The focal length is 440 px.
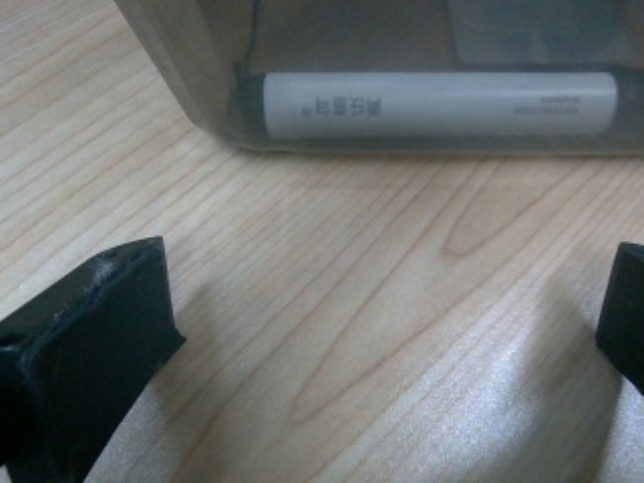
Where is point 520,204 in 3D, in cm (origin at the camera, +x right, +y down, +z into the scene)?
(5.1, -1.0, 10.9)

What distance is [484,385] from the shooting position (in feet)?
0.298

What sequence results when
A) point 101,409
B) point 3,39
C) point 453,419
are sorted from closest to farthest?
point 101,409 < point 453,419 < point 3,39

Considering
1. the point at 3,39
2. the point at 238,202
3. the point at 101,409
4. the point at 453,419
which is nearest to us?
the point at 101,409

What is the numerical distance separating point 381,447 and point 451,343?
0.027 meters

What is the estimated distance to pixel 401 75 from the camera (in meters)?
0.099

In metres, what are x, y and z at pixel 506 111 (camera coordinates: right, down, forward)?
(0.043, -0.030, 0.099)

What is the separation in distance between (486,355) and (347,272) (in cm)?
3.6

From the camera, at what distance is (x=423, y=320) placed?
0.097 meters

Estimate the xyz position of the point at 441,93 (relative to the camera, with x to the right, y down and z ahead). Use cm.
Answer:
(2.8, -3.4, 9.9)

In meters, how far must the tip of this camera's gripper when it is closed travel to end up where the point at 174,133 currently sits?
0.067

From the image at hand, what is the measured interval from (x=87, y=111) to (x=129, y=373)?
8.4cm

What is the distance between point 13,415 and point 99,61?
0.111m

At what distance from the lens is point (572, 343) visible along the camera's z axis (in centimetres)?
9.4

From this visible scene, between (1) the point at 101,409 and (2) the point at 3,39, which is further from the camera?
(2) the point at 3,39

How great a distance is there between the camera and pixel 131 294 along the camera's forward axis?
0.242 feet

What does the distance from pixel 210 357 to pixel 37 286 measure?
0.045m

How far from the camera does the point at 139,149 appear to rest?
11.9cm

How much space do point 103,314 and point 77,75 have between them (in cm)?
9.5

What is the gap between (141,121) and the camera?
12.3 cm

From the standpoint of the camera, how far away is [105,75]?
0.130 metres

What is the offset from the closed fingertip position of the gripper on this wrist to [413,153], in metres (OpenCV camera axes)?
(0.009, -0.031, 0.004)

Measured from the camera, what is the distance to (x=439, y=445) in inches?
3.41

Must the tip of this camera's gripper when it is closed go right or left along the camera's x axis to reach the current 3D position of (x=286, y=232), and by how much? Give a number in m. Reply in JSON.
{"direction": "left", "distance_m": 0.024}

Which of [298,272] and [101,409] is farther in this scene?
[298,272]

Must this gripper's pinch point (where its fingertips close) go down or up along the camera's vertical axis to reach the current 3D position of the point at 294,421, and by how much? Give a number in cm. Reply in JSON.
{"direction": "down", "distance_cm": 2.9}
